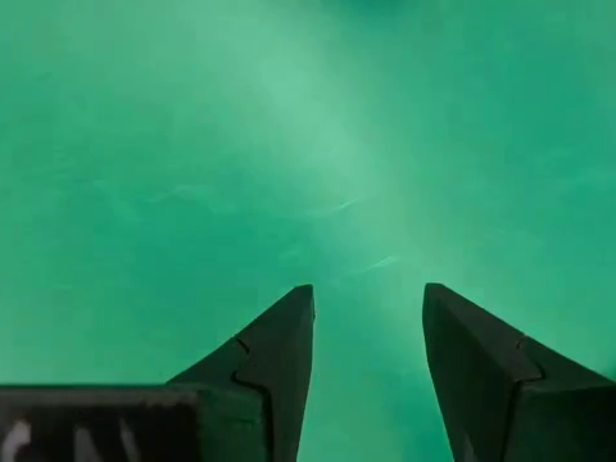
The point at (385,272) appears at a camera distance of thirty-one centimetres.
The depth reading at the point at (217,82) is twenty-nine centimetres.
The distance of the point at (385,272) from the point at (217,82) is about eighteen centimetres.
